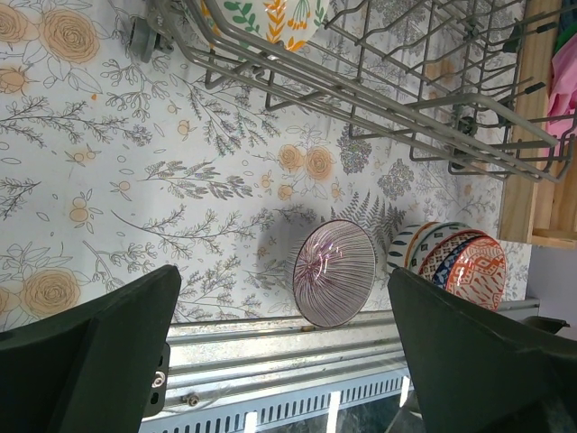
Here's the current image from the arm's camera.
The left/right gap between the gripper fingers and the top bowl at (329, 268) measures 4.9 cm to the right.
Along where the gripper points, the separation between its tips and the top bowl at (329, 268) is 13.5 cm.
